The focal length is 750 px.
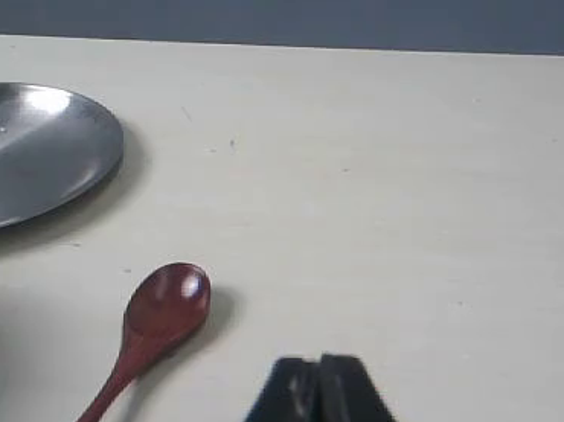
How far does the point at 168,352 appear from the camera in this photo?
36.3 centimetres

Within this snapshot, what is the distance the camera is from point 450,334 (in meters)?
0.371

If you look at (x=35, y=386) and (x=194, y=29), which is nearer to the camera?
(x=35, y=386)

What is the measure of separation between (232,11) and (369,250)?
22.54 inches

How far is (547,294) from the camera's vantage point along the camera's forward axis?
0.395m

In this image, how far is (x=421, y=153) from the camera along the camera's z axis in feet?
1.693

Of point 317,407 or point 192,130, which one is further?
point 192,130

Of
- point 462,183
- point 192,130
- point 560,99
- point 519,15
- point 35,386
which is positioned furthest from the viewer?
point 519,15

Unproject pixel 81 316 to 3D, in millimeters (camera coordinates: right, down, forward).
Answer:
(-100, 53, 385)

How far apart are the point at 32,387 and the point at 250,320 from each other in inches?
4.11

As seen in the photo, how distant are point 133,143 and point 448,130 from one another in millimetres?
226

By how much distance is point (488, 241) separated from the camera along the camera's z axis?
1.423ft

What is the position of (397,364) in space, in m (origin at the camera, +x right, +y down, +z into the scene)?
(0.055, 0.073, 0.355)

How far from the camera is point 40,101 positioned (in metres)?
0.553

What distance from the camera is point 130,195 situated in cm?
47.5

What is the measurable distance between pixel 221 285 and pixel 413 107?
24.8cm

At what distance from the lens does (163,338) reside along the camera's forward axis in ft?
1.169

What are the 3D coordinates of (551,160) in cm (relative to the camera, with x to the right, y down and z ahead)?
(18.5, -3.5, 50.8)

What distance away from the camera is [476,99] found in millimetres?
583

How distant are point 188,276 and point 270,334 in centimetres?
5.1

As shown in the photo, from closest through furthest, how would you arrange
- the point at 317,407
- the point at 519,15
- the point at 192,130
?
the point at 317,407 < the point at 192,130 < the point at 519,15

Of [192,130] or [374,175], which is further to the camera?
[192,130]

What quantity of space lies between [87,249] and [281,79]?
9.79 inches
